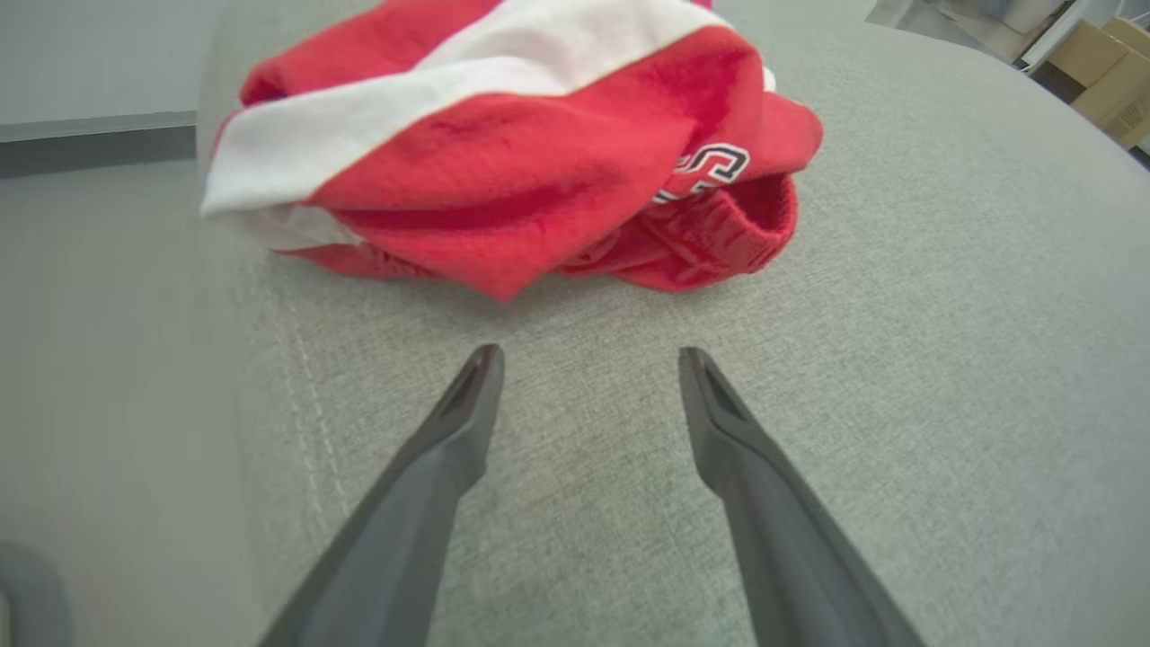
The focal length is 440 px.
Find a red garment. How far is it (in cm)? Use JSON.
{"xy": [485, 142], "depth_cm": 10.2}
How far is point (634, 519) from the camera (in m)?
0.119
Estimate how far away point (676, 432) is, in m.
0.132
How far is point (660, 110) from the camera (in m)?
0.115
